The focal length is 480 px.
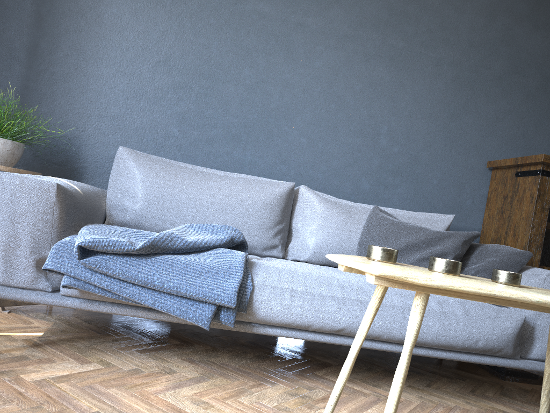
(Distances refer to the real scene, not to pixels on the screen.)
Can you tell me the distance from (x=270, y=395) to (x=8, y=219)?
104 cm

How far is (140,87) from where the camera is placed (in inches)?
97.1

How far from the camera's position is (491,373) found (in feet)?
8.32

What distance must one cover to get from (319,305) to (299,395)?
33 cm

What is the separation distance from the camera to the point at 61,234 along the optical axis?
1606mm

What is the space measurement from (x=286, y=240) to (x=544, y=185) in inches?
53.8

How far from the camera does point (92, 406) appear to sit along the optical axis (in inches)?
51.6

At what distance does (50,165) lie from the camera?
2.39 metres

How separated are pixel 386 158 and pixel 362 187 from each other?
0.72 ft

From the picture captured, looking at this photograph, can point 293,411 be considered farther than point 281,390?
No

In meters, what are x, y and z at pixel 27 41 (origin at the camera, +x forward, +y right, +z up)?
(2.36, -1.23, 0.85)

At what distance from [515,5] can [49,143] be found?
2784mm

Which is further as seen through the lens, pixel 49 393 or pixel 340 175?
pixel 340 175

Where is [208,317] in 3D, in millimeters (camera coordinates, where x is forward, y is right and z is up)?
(1524, -214, -329)

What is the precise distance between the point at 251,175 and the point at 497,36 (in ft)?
5.62

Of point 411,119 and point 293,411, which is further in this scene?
point 411,119

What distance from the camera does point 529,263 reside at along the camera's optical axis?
8.04 feet

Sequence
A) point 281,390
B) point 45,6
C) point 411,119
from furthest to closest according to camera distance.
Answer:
point 411,119 > point 45,6 > point 281,390

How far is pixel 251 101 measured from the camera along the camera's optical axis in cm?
258

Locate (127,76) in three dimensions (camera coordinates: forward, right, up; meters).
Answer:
(2.45, -0.76, 0.71)

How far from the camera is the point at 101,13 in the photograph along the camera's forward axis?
2.42m

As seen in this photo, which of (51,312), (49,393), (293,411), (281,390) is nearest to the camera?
(49,393)

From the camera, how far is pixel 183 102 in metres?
2.51
